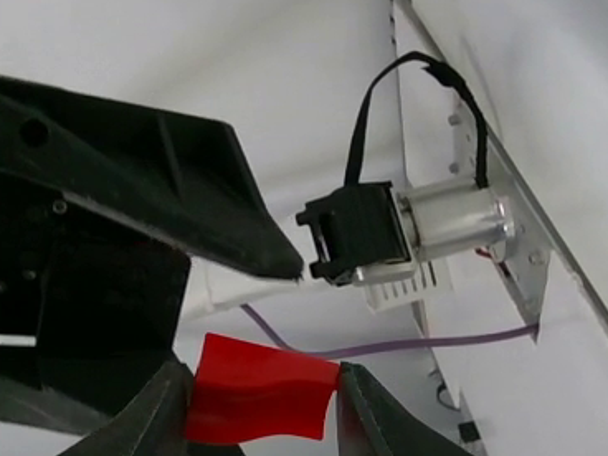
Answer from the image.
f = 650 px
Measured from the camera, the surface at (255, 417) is 0.135 m away.
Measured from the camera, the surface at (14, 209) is 0.204 m away.
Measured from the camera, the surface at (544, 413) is 0.592 m away.
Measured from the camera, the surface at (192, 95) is 0.858 m away.
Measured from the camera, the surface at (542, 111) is 0.451 m away.
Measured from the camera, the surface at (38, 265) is 0.214 m away.
